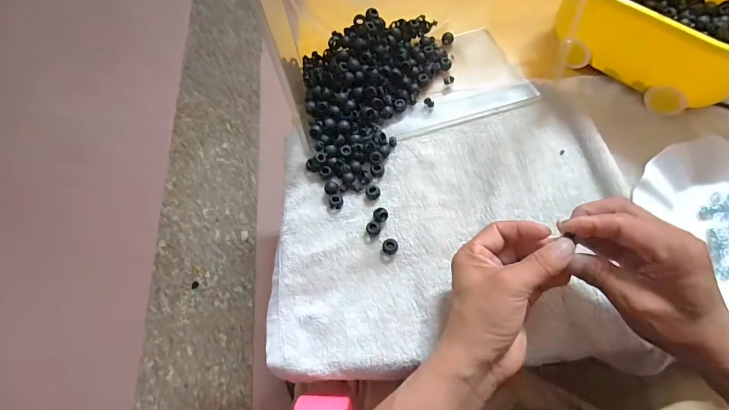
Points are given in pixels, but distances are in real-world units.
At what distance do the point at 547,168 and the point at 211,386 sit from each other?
2.558 feet

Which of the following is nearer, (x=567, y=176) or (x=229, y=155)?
(x=567, y=176)

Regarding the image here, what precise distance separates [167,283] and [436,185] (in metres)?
0.765

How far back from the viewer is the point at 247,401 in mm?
808

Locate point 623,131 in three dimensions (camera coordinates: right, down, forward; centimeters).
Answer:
(29.1, -8.3, 42.5)

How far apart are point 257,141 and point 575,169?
2.776 ft

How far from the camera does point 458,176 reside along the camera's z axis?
42.1 centimetres

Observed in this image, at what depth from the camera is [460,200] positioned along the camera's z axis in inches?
16.11

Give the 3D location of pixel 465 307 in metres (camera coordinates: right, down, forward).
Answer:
(0.078, 0.079, 0.296)

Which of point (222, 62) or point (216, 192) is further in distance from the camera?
point (222, 62)

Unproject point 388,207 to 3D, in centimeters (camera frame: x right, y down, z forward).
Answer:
(2.6, 0.2, 41.2)

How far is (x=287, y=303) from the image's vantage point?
1.243 feet

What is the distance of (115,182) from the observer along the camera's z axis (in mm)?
1279

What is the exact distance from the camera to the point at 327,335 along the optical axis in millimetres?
365

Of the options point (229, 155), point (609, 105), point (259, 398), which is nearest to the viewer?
point (609, 105)

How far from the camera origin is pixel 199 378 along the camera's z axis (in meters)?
0.836

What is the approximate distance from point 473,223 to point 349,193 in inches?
5.27

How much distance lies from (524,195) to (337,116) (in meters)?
0.220

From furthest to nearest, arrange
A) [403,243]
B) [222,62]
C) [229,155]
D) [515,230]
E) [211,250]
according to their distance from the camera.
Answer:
[222,62]
[229,155]
[211,250]
[403,243]
[515,230]

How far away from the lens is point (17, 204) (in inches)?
37.22

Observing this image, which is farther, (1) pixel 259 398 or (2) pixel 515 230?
(1) pixel 259 398

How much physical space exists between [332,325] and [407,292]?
7.7 cm

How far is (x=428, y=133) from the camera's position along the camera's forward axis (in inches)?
17.58
